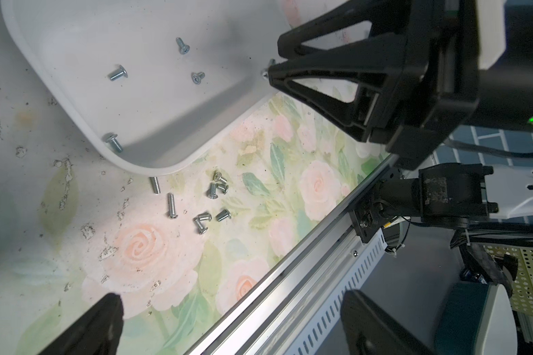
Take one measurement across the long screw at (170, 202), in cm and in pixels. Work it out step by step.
Real span ≈ 2.5 cm
Opposite edges: (169, 193), (174, 218)
Apparent span = sqrt((174 - 169)^2 + (218 - 193)^2) = 25 px
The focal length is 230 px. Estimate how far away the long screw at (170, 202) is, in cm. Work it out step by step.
Distance = focal length * real span / apparent span = 230 * 2.5 / 25 = 23.0 cm
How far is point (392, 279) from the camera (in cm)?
44.3
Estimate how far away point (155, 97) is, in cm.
24.0
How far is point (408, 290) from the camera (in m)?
0.468
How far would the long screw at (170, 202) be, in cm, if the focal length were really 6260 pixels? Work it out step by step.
Distance = focal length * real span / apparent span = 6260 * 2.5 / 25 = 626.0 cm
